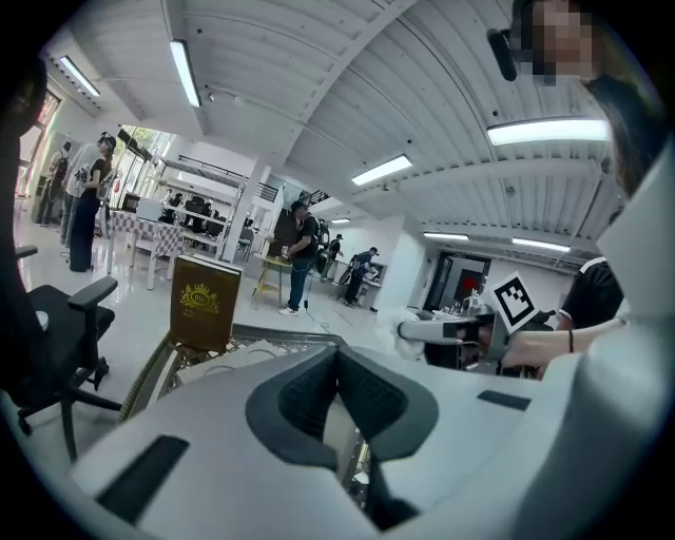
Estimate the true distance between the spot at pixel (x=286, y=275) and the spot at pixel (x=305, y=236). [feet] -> The distance from the spot at pixel (x=286, y=275) to the spot at pixel (x=305, y=236) is 6.5 feet.
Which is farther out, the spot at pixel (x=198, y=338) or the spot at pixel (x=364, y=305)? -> Between the spot at pixel (x=364, y=305) and the spot at pixel (x=198, y=338), the one that lies farther from the camera is the spot at pixel (x=364, y=305).
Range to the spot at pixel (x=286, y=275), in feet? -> Measured from the camera, the spot at pixel (x=286, y=275) is 12.2 feet away.
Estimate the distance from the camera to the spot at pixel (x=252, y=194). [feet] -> From the viewpoint of this photo, the spot at pixel (x=252, y=194) is 9.7 feet away.
